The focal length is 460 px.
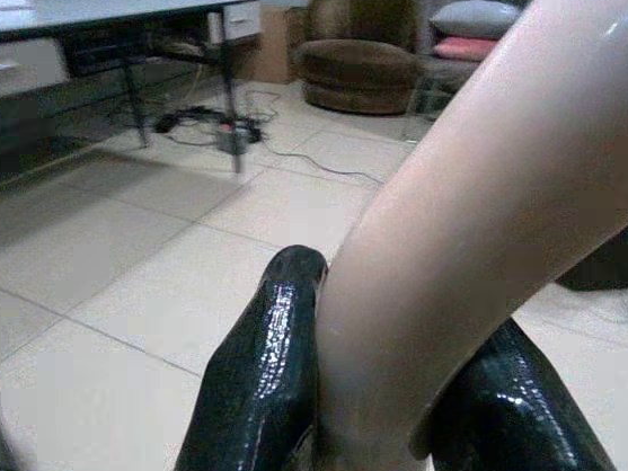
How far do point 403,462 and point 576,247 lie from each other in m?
0.042

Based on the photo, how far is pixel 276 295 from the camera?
6.7cm

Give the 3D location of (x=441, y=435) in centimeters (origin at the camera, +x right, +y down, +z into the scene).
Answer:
(1.8, 2.9, 6.6)

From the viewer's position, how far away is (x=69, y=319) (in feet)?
3.634

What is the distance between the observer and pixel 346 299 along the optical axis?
0.203ft

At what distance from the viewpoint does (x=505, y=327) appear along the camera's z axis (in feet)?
0.215

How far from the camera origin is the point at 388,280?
0.190 ft

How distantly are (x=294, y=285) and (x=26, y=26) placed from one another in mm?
1180

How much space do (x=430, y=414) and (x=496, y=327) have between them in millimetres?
16

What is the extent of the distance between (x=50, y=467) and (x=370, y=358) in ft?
3.294

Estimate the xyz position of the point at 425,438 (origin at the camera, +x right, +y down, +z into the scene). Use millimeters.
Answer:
(17, 31, 70)

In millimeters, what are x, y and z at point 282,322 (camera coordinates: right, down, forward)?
(-4, 12, 62)

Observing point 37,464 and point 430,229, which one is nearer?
point 430,229

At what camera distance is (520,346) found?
63 mm

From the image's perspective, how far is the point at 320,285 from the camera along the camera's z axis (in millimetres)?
71

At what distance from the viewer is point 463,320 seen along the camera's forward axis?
0.057 metres

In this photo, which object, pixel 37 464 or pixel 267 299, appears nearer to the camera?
pixel 267 299

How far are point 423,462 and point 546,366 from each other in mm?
28

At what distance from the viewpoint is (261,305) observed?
2.61 inches
